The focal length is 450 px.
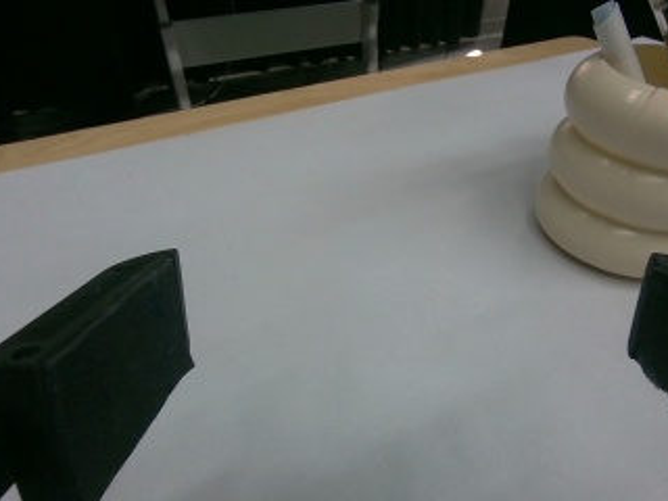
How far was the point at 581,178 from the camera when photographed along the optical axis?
223 mm

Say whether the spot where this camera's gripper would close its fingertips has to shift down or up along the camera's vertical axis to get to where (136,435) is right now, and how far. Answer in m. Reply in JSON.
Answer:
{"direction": "down", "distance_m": 0.021}

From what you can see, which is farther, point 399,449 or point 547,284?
point 547,284

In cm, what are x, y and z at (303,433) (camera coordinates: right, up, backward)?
(-1.2, -7.2, -18.0)

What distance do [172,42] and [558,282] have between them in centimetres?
159.0

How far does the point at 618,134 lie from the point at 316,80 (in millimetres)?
2006

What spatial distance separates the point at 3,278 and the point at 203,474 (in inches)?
6.58

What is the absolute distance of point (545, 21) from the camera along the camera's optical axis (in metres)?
1.265

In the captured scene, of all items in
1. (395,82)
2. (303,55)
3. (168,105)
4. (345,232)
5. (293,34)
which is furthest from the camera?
(303,55)

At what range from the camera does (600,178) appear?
21.4 cm

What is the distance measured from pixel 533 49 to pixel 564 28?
2.531 feet

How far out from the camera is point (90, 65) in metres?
1.508

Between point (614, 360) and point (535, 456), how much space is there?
0.219 feet

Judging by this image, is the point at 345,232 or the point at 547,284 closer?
the point at 547,284

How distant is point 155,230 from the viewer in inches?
11.09

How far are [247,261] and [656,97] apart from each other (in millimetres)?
213

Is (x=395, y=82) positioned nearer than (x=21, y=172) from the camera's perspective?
No

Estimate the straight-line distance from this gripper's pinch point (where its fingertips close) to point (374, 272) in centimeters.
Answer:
13.6

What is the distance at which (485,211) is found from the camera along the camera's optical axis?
288mm

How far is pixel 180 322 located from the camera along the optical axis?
0.083 metres

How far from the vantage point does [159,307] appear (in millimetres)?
78

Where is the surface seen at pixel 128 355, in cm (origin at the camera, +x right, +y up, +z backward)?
(-3.1, -1.6, -7.0)

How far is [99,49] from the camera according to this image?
4.789 feet

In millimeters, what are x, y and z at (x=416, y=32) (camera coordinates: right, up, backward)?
(437, 1150, -2360)

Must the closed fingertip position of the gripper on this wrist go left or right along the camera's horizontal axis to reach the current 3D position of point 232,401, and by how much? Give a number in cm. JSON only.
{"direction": "left", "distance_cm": 5.9}

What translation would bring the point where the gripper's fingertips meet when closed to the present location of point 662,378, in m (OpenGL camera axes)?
(0.040, -0.015, 0.037)

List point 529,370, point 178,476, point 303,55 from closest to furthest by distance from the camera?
point 178,476, point 529,370, point 303,55
